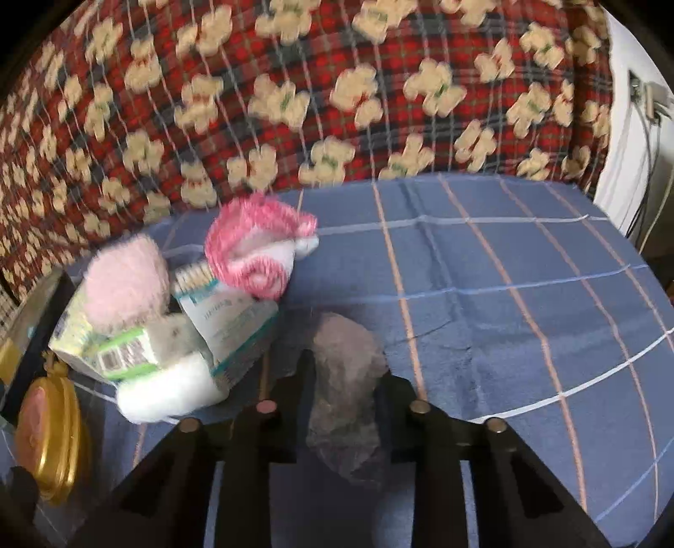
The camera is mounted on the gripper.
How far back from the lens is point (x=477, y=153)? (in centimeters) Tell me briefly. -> Maybe 27.9 cm.
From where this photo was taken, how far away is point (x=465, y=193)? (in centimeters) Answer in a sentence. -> The depth is 26.6 cm.
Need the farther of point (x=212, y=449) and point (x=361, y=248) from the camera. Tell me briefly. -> Farther: point (x=361, y=248)
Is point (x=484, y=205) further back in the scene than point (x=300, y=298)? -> Yes
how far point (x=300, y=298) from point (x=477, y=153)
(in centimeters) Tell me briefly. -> 30.2 cm
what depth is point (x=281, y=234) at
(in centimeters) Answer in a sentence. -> The camera is 15.7 cm from point (x=281, y=234).
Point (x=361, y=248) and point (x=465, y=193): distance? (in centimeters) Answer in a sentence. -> They're about 16.1 cm apart.
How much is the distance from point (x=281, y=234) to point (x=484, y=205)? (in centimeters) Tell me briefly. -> Somewhere around 22.6 cm.
